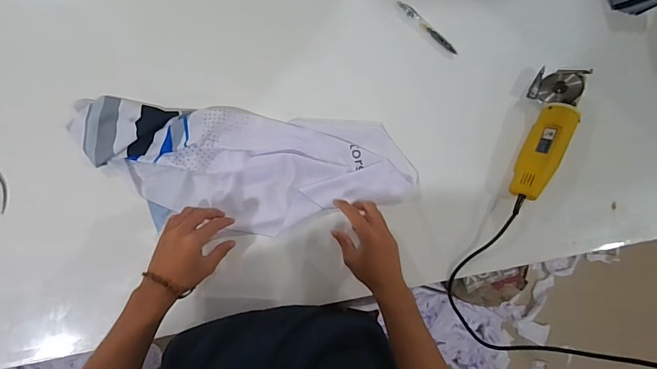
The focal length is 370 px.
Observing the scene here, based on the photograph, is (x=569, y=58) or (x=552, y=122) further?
(x=569, y=58)

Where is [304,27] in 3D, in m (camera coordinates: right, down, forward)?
(-0.046, -0.299, 0.711)

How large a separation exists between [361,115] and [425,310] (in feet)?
3.016

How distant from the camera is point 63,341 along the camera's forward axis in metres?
0.573

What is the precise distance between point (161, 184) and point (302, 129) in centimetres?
25.0

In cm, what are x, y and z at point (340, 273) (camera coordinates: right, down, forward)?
(1.9, 15.0, 63.1)

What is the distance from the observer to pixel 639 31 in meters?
0.775

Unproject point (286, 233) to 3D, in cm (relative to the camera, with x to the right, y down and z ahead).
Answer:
(-7.2, 8.2, 62.3)

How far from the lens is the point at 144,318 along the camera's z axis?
1.472 ft

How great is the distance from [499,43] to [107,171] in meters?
0.726

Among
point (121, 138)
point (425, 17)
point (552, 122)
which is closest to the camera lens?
point (121, 138)

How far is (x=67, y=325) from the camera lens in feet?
1.897

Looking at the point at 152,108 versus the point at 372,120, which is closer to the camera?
the point at 152,108

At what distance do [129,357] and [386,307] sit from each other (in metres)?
0.333

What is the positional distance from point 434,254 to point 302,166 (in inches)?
10.78

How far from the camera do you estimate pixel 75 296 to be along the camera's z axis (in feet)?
1.932

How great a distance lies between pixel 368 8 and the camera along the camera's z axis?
0.721 meters

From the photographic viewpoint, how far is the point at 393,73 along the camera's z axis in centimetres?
70.0

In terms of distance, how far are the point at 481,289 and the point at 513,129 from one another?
1.576 ft

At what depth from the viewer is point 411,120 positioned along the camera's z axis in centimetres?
68.7

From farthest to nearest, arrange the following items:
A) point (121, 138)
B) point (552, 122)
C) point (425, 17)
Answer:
point (425, 17)
point (552, 122)
point (121, 138)

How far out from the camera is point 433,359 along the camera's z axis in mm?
497

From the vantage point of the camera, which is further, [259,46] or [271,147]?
[259,46]
